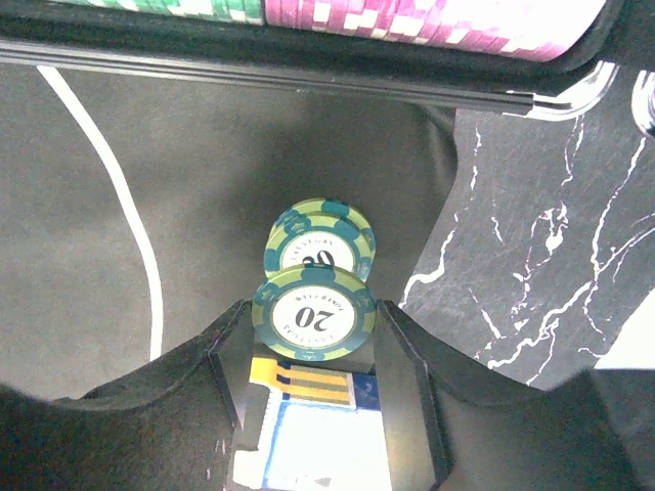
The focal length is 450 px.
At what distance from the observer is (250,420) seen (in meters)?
0.220

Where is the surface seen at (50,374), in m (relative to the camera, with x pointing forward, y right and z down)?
(0.201, -0.128, 0.060)

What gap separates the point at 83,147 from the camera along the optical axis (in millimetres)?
147

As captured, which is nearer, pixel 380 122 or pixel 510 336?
pixel 380 122

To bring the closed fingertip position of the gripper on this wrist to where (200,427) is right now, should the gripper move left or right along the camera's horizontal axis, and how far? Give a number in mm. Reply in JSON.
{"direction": "left", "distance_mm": 20}

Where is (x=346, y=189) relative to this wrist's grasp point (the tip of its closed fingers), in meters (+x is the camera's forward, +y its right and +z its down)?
(0.008, 0.011, -0.040)

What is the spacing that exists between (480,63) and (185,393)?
99 mm

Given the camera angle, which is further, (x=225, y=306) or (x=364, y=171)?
(x=225, y=306)

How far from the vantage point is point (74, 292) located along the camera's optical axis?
0.581 ft

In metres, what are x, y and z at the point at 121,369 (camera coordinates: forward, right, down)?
(0.200, -0.094, 0.057)

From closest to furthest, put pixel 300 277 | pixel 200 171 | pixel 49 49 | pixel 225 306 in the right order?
pixel 49 49
pixel 300 277
pixel 200 171
pixel 225 306

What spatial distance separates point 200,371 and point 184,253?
0.090 meters

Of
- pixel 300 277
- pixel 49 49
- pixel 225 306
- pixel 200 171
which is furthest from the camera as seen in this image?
pixel 225 306

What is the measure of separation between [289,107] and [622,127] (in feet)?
0.367

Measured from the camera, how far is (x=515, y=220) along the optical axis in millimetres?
167

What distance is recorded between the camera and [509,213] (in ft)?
0.542

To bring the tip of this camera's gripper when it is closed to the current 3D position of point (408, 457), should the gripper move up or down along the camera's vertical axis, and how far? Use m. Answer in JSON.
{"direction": "down", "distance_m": 0.024}

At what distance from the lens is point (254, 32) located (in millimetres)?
101

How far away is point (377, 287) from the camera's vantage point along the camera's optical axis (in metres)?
0.180

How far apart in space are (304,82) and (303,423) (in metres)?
0.144

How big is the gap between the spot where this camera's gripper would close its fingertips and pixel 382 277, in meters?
0.040

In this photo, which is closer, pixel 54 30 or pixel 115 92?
pixel 54 30

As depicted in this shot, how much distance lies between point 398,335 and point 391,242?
6.5 centimetres

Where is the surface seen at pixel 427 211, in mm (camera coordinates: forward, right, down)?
(162, 36, -12)

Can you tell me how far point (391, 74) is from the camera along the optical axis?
10.7cm

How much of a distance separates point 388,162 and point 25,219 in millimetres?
133

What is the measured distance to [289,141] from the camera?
148mm
